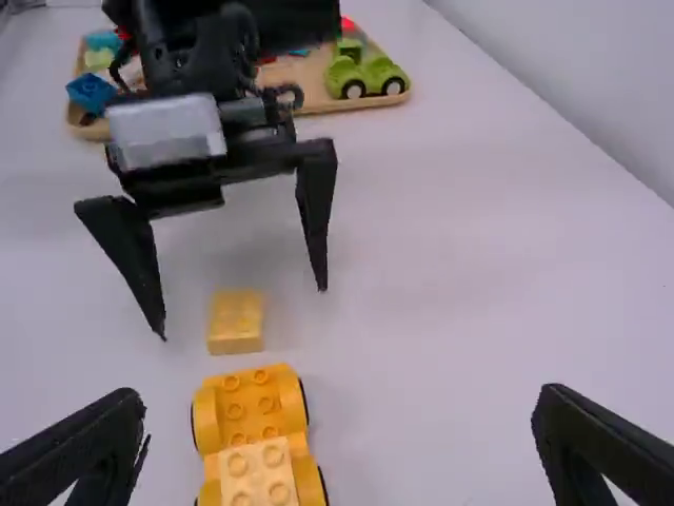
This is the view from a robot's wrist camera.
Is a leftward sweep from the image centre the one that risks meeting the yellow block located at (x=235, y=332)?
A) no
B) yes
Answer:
B
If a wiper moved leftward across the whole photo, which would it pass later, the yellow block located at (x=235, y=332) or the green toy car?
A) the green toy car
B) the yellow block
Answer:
B
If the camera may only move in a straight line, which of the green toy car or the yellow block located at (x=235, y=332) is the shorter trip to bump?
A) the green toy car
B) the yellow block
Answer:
B
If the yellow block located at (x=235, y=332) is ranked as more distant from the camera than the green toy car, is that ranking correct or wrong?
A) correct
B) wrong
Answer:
B
